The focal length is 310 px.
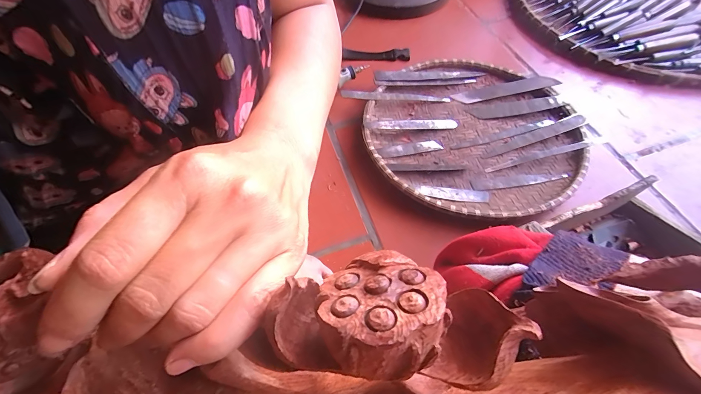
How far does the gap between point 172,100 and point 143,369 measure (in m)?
0.14

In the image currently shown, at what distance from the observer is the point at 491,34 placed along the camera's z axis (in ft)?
2.23

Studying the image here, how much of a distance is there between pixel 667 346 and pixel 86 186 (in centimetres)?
37.3

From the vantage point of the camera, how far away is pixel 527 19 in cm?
64.4

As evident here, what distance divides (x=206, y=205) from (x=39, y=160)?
184 mm

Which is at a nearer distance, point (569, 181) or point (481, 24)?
point (569, 181)

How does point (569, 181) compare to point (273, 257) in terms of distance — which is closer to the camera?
point (273, 257)

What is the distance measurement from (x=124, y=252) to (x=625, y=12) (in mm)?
866

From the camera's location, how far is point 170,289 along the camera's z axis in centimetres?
10.7

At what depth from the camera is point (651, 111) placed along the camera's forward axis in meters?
0.49

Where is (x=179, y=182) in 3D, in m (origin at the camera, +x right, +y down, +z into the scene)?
(-0.061, -0.005, 0.112)

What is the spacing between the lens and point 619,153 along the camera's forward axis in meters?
0.48

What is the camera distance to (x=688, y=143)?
48.0 centimetres

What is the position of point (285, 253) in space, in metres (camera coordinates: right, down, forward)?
(-0.028, 0.024, 0.132)

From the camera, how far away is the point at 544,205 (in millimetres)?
412

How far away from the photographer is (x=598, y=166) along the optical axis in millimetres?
475

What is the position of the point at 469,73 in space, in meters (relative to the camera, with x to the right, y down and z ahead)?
(0.220, -0.227, 0.573)

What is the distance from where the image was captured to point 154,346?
17.8 cm

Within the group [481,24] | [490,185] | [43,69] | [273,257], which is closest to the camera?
[273,257]

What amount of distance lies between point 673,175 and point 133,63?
65.2cm

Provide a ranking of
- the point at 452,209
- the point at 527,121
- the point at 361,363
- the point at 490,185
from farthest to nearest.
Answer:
the point at 527,121
the point at 490,185
the point at 452,209
the point at 361,363

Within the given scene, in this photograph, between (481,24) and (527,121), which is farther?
(481,24)

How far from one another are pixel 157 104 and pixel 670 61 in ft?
2.47
